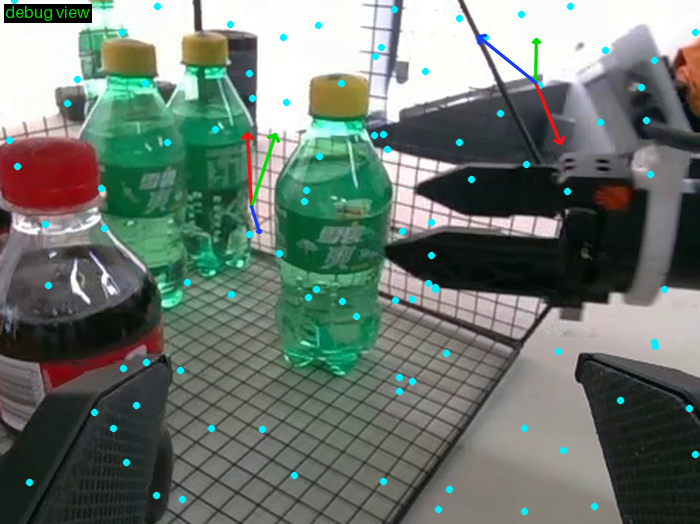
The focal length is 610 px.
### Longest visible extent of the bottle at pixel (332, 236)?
~0.159 m.

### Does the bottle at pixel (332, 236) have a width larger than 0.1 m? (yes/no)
No.

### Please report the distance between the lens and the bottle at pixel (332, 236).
~0.298 m.

